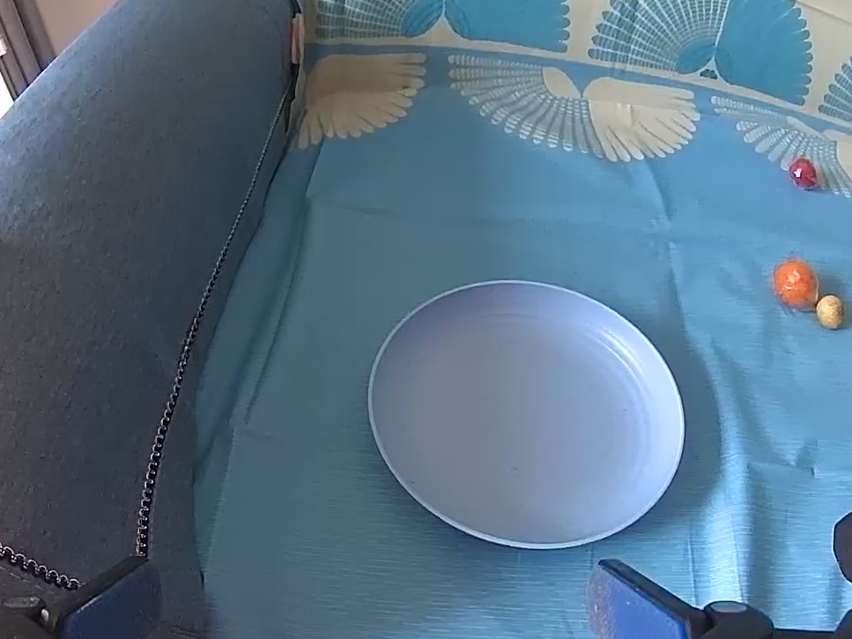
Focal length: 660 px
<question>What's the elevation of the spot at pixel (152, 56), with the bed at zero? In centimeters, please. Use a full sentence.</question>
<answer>Measured up from the bed, the spot at pixel (152, 56) is at 14.9cm.</answer>
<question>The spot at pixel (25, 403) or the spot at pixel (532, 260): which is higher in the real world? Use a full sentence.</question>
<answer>The one that's higher is the spot at pixel (25, 403).</answer>
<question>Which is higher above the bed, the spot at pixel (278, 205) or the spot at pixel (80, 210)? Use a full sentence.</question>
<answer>Of the spot at pixel (278, 205) and the spot at pixel (80, 210), the spot at pixel (80, 210) is higher.</answer>
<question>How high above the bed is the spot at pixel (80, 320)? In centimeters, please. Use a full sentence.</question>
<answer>Measured up from the bed, the spot at pixel (80, 320) is at 12.7cm.</answer>
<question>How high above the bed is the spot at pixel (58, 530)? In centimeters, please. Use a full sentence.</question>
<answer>Measured up from the bed, the spot at pixel (58, 530) is at 10.6cm.</answer>
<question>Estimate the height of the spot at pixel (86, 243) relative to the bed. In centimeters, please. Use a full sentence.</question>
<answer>The spot at pixel (86, 243) is 13.8cm above the bed.</answer>
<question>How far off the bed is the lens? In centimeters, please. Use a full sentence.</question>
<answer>The camera is 35.4cm above the bed.</answer>
